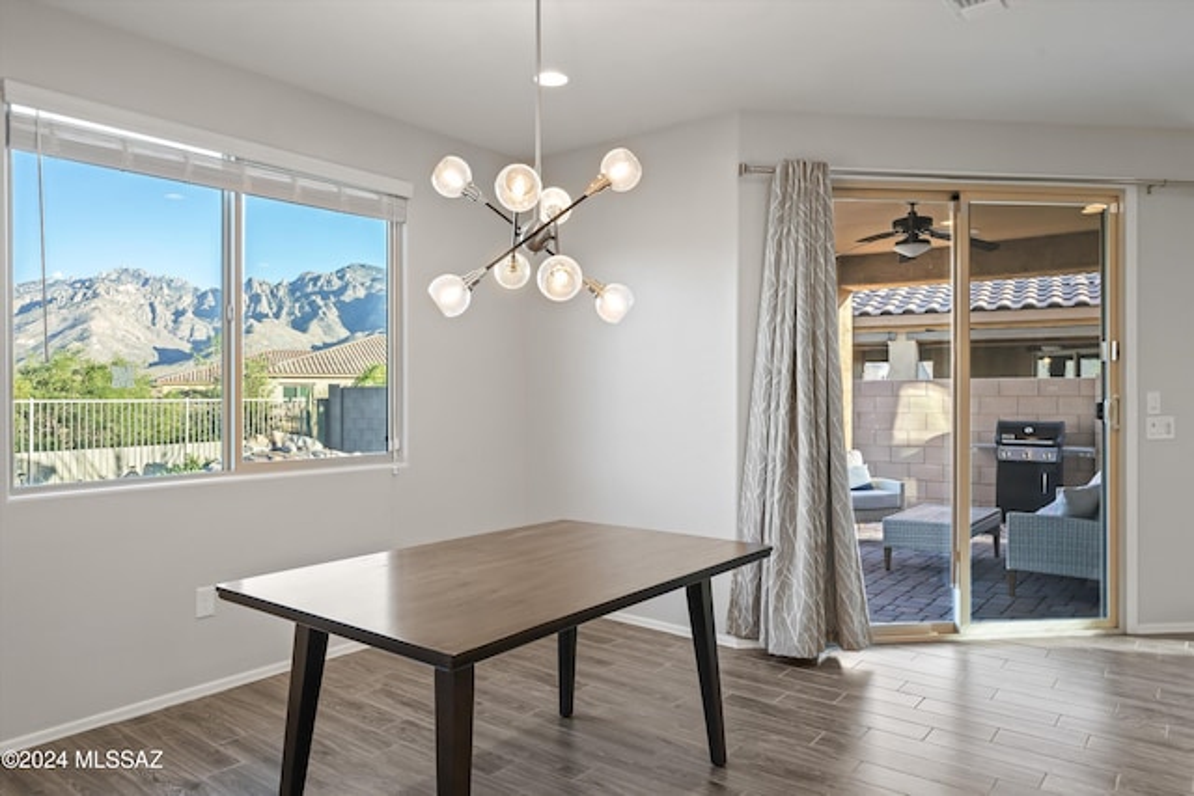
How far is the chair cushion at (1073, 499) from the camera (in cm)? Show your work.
Opposite edges: (1037, 511), (1099, 511)
True size ≈ 31.6 cm
Size in the image = 1099 - 1037 = 62 px
Focal length ≈ 810 px
Distance = focal length * true size / size in the image = 810 * 31.6 / 62 = 412.8 cm
